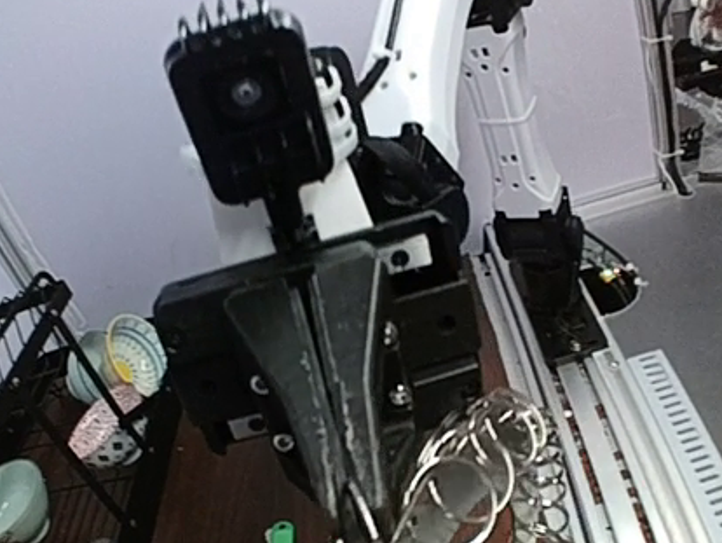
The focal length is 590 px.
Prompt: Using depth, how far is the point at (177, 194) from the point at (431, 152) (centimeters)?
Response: 59.8 cm.

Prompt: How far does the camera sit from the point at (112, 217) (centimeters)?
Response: 83.9 cm.

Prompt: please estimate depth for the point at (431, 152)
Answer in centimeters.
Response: 31.1 cm.

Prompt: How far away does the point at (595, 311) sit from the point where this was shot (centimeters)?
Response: 62.4 cm.

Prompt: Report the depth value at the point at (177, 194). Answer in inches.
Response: 32.4 in.

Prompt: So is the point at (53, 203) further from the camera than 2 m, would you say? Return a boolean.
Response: False

